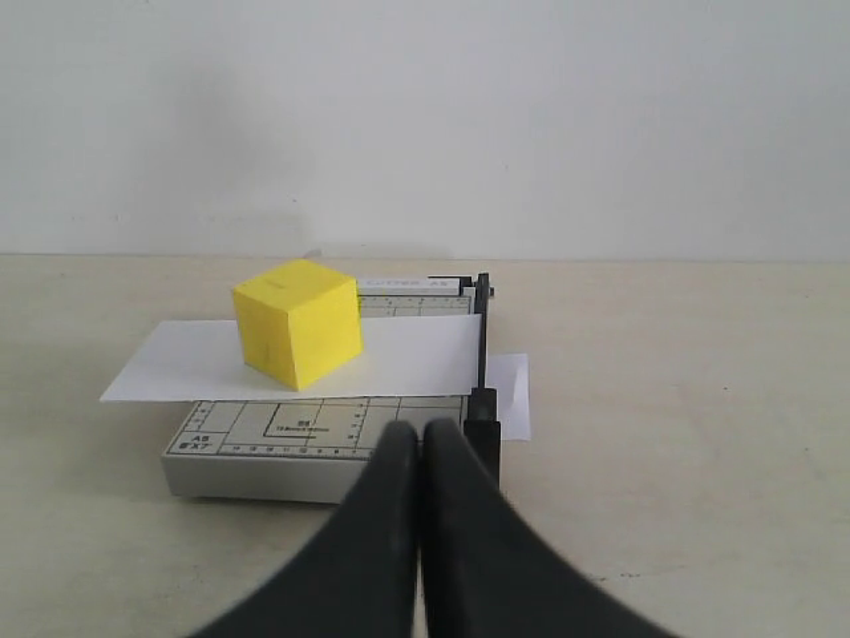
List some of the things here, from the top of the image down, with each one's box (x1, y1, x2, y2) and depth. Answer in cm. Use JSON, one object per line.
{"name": "yellow cube", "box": [232, 259, 363, 391], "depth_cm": 41.6}
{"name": "gray electronic device", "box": [162, 275, 491, 504], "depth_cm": 38.2}
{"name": "white paper sheet", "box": [101, 315, 479, 401], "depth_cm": 47.9}
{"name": "white paper sheet", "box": [486, 354, 531, 440], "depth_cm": 50.3}

